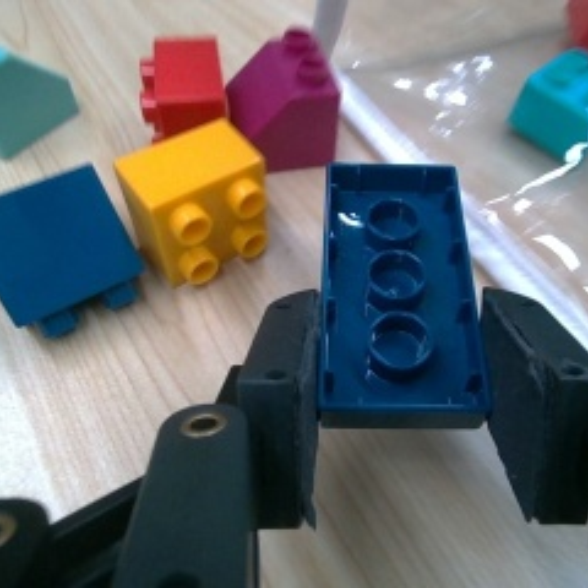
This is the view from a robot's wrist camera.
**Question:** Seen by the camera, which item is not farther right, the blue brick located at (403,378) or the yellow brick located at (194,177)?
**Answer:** The yellow brick.

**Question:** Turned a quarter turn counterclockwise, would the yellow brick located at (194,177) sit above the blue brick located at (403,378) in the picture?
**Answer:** No.

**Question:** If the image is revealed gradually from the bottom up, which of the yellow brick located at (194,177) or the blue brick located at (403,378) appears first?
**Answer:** The blue brick.

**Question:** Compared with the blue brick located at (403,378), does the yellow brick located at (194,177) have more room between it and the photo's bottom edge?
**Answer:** Yes.

